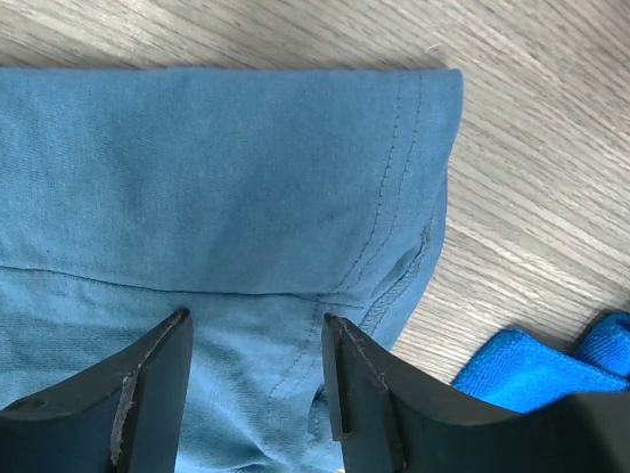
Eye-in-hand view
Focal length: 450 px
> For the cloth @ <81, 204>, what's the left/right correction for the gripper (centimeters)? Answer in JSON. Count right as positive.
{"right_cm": -5.0}
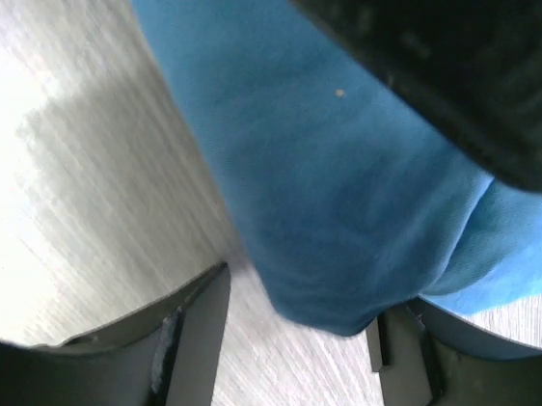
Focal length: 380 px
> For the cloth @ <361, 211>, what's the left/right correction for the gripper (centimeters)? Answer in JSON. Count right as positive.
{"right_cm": 1.8}
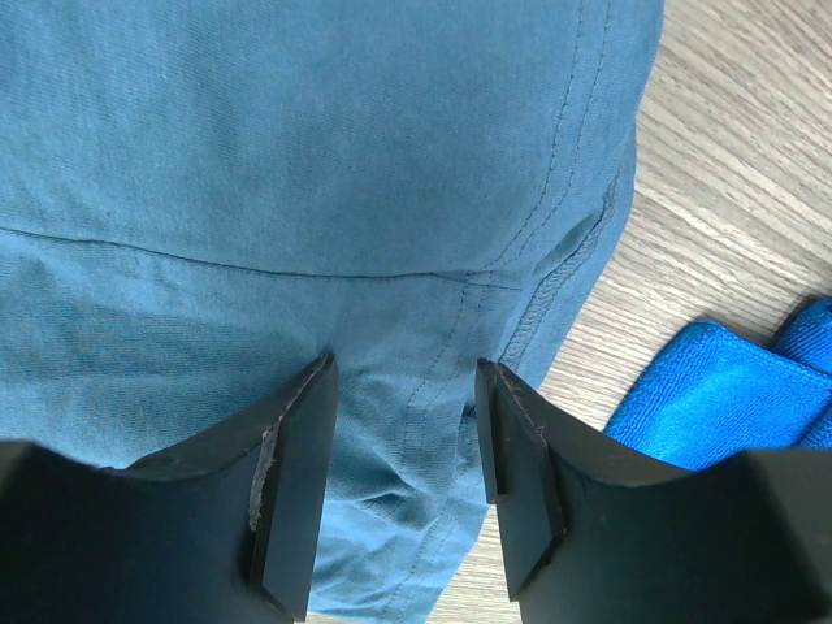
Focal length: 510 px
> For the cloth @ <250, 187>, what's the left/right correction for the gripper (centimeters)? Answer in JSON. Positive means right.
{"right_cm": -3.2}
